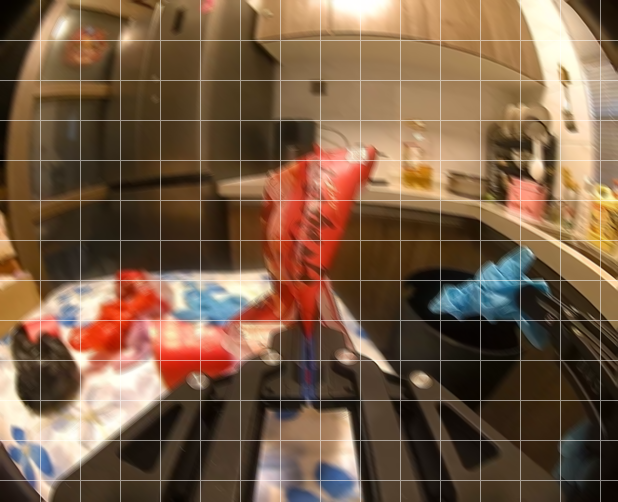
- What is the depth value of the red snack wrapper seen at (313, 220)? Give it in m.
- Looks like 0.104m.
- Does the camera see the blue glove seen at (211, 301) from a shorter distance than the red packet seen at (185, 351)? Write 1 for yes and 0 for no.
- 0
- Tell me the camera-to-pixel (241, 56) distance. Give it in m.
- Looks like 0.772m.
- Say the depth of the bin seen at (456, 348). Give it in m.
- 0.198m or so.
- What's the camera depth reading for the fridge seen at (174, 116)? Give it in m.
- Around 0.685m.
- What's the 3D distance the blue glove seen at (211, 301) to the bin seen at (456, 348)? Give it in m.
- About 0.344m, straight-line.
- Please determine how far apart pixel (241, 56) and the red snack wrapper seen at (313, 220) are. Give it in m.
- The distance is about 1.131m.
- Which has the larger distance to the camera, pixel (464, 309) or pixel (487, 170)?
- The farther one is pixel (487, 170).
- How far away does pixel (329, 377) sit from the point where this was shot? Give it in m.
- It's 0.073m away.
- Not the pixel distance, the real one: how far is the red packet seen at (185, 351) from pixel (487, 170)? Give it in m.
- Somewhere around 1.575m.
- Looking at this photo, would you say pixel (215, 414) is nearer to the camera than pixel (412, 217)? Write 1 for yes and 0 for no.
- 1
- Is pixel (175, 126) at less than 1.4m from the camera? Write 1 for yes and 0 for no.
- 1
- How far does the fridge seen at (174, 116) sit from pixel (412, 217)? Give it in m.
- 0.949m or so.
